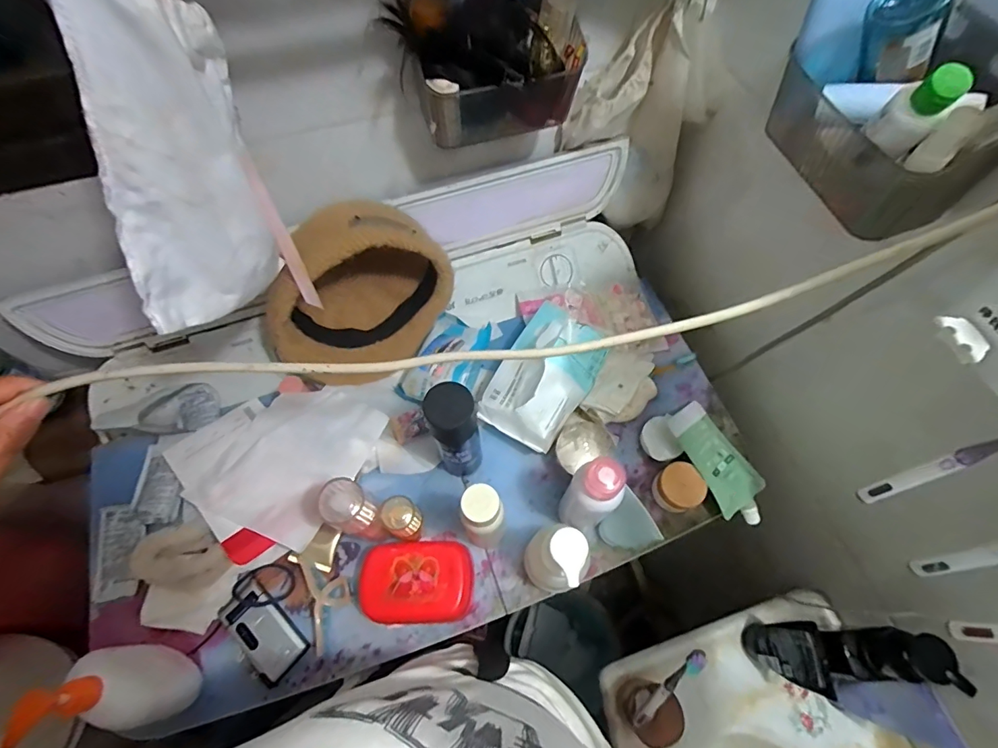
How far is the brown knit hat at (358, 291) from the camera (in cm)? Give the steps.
Opposite edges: (268, 287), (453, 287)
True size: about 23.9 cm
Size in the image = 453 - 268 = 185 px
Focal length: about 480 px
Depth = focal length * true size / size in the image = 480 * 23.9 / 185 = 62.0 cm
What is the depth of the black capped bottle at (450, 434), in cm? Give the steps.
Opposite edges: (439, 383), (471, 474)
True size: about 11.3 cm
Size in the image = sqrt((471 - 439)^2 + (474 - 383)^2) = 96 px
Depth = focal length * true size / size in the image = 480 * 11.3 / 96 = 56.5 cm
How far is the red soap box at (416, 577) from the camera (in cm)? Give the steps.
Opposite edges: (358, 582), (474, 582)
True size: about 13.4 cm
Size in the image = 474 - 358 = 116 px
Depth = focal length * true size / size in the image = 480 * 13.4 / 116 = 55.4 cm
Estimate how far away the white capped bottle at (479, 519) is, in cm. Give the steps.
Opposite edges: (482, 483), (482, 548)
True size: about 7.0 cm
Size in the image = 548 - 483 = 65 px
Depth = focal length * true size / size in the image = 480 * 7.0 / 65 = 51.7 cm
